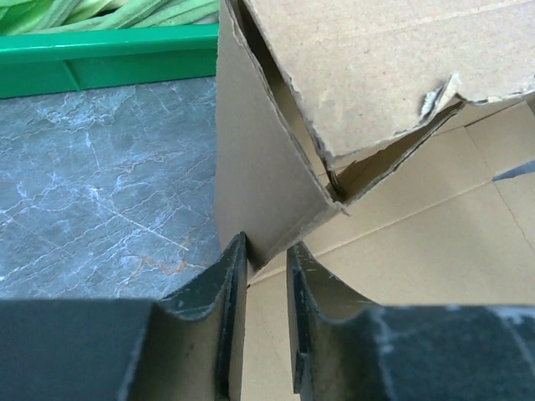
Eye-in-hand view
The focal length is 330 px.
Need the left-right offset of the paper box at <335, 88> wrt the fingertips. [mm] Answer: 17 to the right
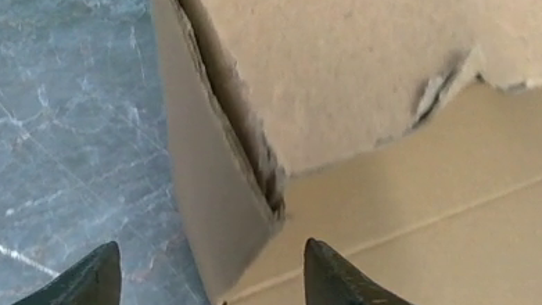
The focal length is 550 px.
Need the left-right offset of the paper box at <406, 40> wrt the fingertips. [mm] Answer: 33 to the right
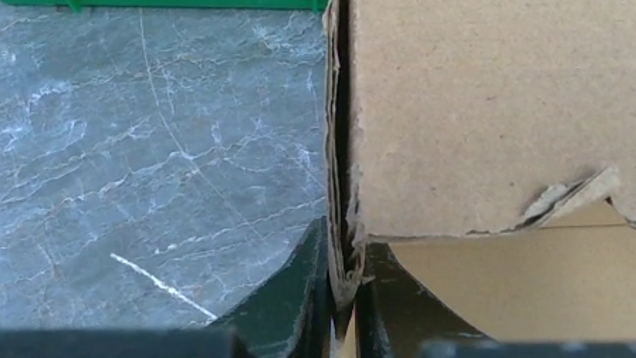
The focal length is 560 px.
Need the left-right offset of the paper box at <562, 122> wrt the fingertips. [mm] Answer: 35 to the right
